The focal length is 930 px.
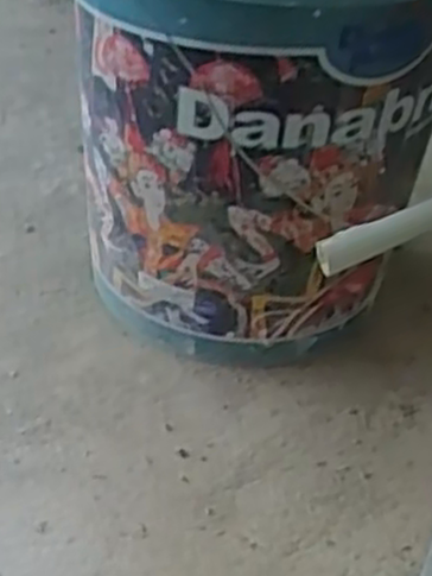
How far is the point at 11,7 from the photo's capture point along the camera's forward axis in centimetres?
126.3

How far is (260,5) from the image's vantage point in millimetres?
533

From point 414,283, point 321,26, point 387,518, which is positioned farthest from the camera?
point 414,283

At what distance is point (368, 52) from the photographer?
581 millimetres

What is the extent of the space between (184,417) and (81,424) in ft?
0.257

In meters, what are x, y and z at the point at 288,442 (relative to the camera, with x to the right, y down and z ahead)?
(0.054, 0.115, 0.691)

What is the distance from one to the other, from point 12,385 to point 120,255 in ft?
0.439

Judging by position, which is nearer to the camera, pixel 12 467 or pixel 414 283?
pixel 12 467

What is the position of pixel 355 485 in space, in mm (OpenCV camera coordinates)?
(98, 140, 664)

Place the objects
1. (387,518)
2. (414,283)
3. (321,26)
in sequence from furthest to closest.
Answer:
(414,283) > (387,518) > (321,26)

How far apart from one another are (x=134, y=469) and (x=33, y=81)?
59.1cm

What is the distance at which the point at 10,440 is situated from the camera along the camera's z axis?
2.201 ft

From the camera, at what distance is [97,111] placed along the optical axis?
66.3cm

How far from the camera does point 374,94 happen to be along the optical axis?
23.69 inches

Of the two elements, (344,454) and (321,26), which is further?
(344,454)

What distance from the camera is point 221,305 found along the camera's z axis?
709mm

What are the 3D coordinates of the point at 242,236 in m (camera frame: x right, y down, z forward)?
(0.018, -0.036, 0.662)

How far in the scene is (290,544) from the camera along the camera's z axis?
615mm

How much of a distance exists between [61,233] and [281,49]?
36.3cm

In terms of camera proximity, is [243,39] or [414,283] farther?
[414,283]

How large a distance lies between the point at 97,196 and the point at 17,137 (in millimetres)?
331

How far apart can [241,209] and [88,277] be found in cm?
22.1

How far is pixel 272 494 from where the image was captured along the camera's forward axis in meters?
0.649
